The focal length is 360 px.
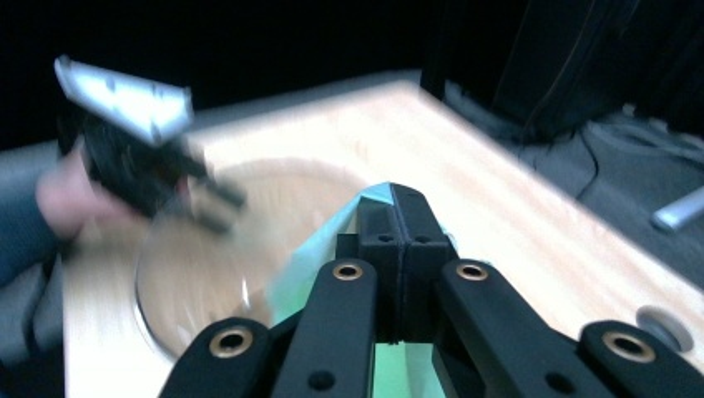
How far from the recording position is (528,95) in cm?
148.4

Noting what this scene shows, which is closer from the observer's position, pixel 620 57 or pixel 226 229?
pixel 226 229

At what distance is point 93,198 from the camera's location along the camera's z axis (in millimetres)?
317

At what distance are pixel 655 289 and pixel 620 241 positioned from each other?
6.8 centimetres

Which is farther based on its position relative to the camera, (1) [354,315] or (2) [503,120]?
(2) [503,120]

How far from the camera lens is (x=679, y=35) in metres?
1.603

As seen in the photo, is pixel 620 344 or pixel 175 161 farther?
pixel 175 161

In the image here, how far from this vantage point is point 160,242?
237 mm

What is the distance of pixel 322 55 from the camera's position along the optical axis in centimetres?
142.7

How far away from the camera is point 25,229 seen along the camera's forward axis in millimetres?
323

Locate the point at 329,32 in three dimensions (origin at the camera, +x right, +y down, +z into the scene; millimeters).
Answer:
(-83, -637, 1377)

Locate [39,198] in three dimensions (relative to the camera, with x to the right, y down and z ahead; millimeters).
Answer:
(-279, 0, 320)

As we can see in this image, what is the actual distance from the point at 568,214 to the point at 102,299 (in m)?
0.564

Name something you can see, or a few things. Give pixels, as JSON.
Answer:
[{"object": "green packet", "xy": [321, 256]}]

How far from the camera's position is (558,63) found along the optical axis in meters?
1.336

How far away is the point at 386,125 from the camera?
0.617 m

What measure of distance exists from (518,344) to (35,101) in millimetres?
1425

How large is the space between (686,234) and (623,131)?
0.670m
